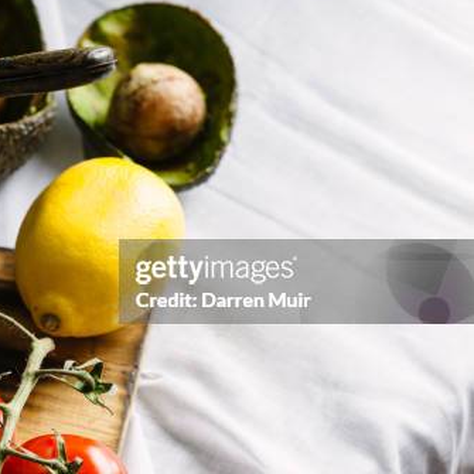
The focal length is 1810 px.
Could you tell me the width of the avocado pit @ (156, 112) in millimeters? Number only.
40
